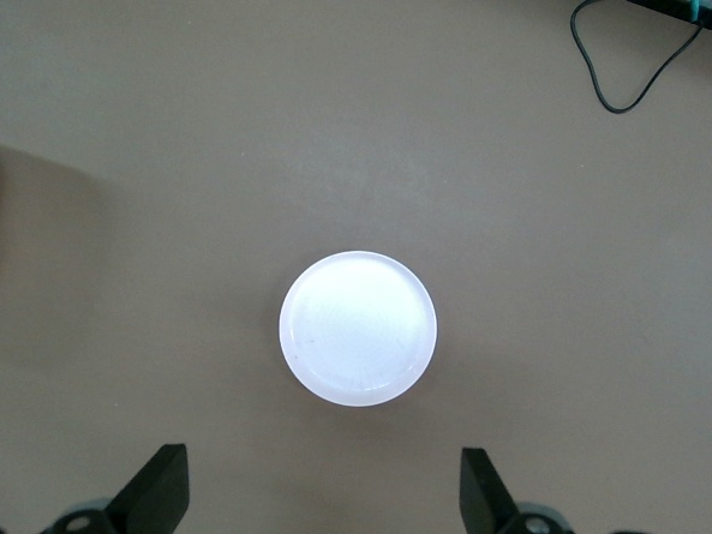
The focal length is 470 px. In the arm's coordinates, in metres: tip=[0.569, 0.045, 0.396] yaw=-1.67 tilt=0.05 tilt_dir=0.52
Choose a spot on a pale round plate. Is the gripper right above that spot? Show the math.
Pale round plate: pixel (358, 318)
Spot straight below the gripper: (358, 315)
Offset right in the picture ≈ 0.000 m
Offset up in the picture ≈ -0.003 m
Picture right, in the arm's axes = (cos(yaw), sin(yaw)) = (cos(-1.67), sin(-1.67)) = (-0.099, -0.995)
Picture up, in the arm's axes = (-sin(yaw), cos(yaw)) = (0.995, -0.099)
Move = offset right * picture right + offset up * picture up = 0.000 * (-0.099, -0.995) + (-0.003) * (0.995, -0.099) = (-0.003, 0.000) m
Target = tip + move = (0.569, 0.045) + (-0.003, 0.000) = (0.566, 0.045) m
Length of the move = sqrt((-0.003)^2 + 0.000^2) = 0.003 m
Lined up (within 0.02 m)? 0.003 < 0.02, so yes
